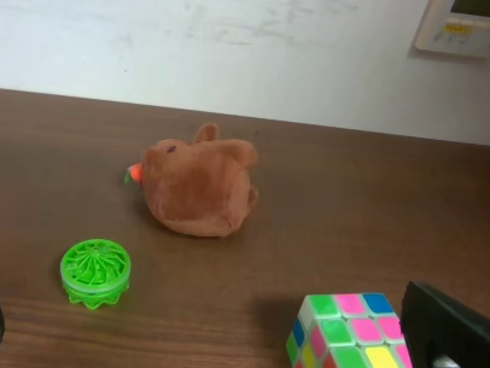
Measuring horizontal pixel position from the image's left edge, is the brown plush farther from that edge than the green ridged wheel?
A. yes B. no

A.

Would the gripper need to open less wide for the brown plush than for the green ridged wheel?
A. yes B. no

B.

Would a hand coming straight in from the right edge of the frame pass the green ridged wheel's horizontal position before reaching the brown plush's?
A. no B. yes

A.

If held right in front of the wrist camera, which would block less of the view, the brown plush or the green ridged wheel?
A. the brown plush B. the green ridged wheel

B.

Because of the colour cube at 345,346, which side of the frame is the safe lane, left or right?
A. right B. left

B.

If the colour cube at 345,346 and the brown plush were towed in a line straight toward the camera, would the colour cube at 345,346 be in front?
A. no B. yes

B.

